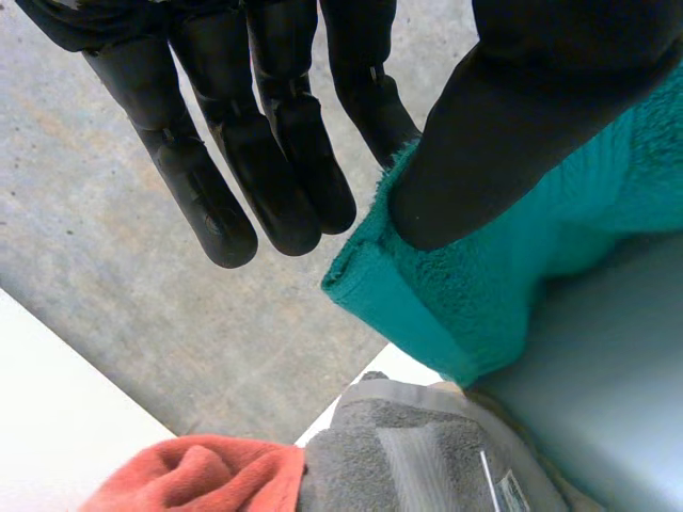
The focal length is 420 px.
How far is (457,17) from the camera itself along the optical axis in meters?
0.66

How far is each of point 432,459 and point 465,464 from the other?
0.02 m

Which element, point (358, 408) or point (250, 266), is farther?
point (250, 266)

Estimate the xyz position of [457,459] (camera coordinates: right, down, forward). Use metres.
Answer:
(0.076, 0.133, 0.276)

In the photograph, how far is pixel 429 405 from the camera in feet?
1.04

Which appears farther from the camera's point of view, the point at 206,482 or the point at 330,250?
the point at 330,250

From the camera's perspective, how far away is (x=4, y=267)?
603 mm

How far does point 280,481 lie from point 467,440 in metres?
0.15

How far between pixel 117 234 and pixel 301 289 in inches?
11.21

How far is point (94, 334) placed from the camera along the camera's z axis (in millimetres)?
624

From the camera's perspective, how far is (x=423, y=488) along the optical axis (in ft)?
0.88

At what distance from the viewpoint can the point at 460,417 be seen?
303 mm

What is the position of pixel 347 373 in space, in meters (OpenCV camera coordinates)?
(0.008, 0.184, 0.672)

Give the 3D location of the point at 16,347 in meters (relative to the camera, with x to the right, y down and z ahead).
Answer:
(-0.446, 0.120, 0.567)

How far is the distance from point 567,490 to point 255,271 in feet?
1.63

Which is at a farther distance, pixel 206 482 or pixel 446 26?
pixel 446 26

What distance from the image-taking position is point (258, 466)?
0.34 m

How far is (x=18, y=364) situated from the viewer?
1.822ft

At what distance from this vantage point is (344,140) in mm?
648

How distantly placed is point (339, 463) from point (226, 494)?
0.09m

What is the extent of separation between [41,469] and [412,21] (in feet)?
2.54
